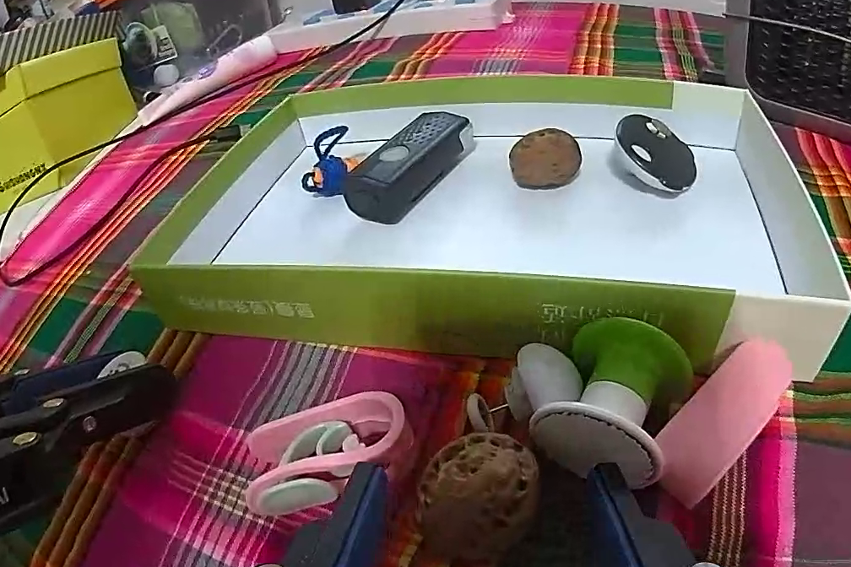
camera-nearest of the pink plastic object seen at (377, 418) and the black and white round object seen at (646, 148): pink plastic object
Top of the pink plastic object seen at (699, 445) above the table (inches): 1.0
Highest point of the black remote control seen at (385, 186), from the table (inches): 1.0
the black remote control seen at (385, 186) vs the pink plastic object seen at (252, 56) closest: black remote control
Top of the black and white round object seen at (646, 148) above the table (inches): 1.0
